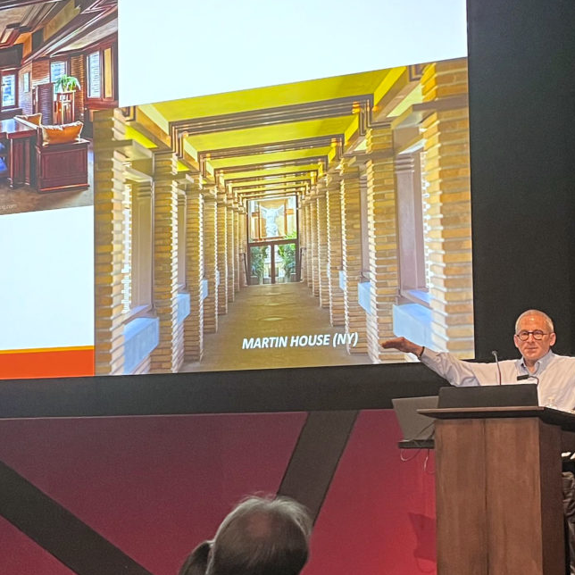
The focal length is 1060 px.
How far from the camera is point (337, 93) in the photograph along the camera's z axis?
4981 mm

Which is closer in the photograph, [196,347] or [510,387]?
[510,387]

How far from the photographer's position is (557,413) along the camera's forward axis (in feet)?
10.2

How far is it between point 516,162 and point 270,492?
188 centimetres

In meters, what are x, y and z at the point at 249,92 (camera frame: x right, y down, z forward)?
(-0.19, -0.95, 5.13)

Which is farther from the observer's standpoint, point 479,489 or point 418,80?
point 418,80

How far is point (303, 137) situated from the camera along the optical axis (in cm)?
507

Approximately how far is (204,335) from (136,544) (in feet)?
3.48

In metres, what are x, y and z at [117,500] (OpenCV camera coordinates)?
(-0.84, 1.05, 5.27)

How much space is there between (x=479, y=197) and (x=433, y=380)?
85cm

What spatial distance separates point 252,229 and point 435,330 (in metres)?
1.08

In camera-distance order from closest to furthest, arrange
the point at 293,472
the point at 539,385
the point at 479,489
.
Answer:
the point at 479,489, the point at 539,385, the point at 293,472

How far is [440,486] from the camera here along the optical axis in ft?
10.1

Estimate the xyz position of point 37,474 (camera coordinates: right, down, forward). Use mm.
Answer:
(-1276, 954, 5438)

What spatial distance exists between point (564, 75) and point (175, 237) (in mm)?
2013

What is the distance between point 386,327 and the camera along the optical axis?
4822 mm

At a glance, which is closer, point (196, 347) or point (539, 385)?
point (539, 385)

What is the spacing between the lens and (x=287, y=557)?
1.67 meters

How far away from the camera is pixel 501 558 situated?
295 centimetres

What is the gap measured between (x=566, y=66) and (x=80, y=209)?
8.19 feet

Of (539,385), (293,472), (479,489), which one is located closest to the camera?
(479,489)

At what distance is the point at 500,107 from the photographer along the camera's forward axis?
15.5 ft

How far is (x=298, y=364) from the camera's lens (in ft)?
16.5
